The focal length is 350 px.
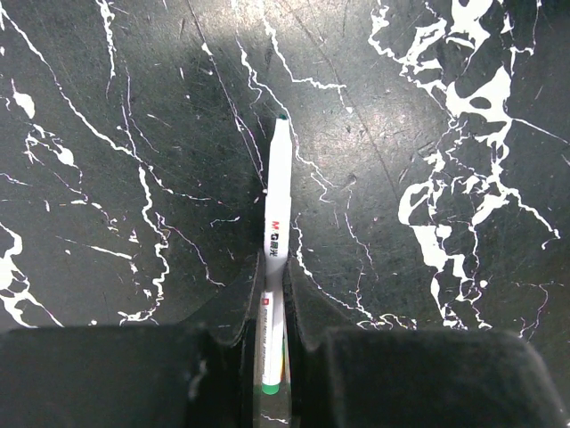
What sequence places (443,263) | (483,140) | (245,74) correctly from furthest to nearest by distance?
(443,263)
(483,140)
(245,74)

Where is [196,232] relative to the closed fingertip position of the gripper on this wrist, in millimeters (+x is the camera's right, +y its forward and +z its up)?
(-34, 5, 12)

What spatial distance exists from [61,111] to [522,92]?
7.22 inches

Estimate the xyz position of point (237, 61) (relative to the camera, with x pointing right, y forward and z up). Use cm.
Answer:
(-1.5, 12.8, 5.7)

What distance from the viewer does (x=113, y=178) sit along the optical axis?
0.141m

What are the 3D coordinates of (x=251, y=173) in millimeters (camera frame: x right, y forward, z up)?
(-11, 146, 18)

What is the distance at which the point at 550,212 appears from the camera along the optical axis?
0.555ft

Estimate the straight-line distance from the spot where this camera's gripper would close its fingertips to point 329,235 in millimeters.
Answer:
30

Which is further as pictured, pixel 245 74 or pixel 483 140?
pixel 483 140

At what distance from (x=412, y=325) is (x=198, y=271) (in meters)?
0.118

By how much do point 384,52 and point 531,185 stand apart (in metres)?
0.097

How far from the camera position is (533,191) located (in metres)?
0.163

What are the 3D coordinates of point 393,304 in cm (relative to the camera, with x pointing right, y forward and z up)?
(6.0, 18.2, -4.6)

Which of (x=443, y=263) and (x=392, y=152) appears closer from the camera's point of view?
(x=392, y=152)

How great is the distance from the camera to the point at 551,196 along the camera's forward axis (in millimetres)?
166

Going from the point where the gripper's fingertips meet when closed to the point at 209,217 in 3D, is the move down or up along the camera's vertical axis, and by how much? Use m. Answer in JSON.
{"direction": "up", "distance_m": 0.018}

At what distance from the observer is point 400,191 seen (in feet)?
0.513

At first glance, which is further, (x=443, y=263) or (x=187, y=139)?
(x=443, y=263)

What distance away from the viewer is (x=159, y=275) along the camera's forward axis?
161 mm

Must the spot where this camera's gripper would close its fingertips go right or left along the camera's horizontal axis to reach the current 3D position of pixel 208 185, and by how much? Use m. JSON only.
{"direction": "left", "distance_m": 0.027}

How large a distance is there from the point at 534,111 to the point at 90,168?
7.35 inches

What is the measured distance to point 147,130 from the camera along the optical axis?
135mm

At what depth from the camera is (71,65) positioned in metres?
0.123

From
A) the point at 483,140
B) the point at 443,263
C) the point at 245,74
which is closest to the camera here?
the point at 245,74

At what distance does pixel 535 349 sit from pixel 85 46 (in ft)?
0.899

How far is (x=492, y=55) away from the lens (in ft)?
0.448

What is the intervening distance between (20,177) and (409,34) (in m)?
0.161
